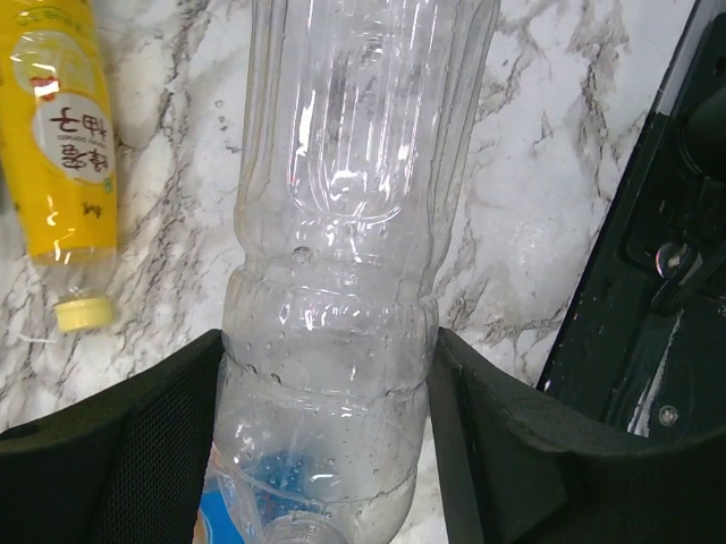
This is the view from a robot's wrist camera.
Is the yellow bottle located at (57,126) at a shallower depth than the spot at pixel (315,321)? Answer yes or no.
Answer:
No
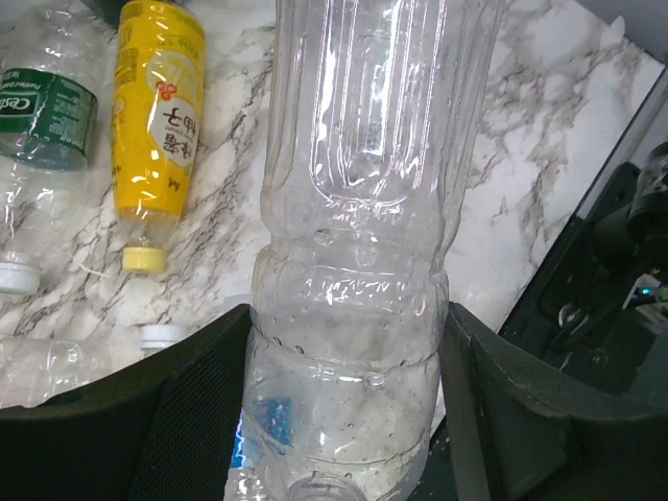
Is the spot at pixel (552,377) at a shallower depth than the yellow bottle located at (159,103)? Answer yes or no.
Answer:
Yes
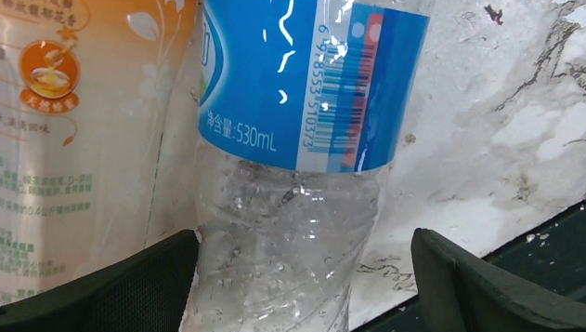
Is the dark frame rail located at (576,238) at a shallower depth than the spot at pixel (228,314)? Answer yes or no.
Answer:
No
